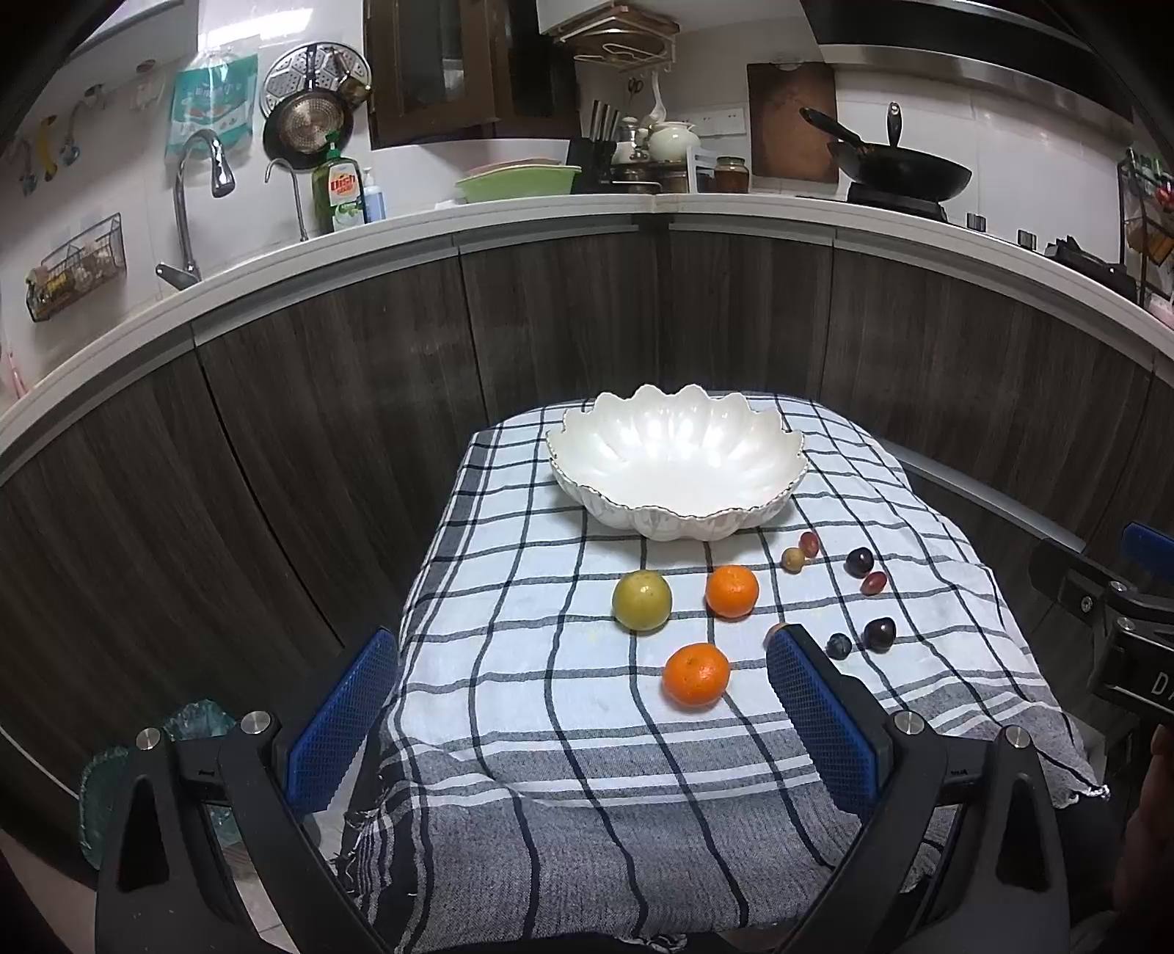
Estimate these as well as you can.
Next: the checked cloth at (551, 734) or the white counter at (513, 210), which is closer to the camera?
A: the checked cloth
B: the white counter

A

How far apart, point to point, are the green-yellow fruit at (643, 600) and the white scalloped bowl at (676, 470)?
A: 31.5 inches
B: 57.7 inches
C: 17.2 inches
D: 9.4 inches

D

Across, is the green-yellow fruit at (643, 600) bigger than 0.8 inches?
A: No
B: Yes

B

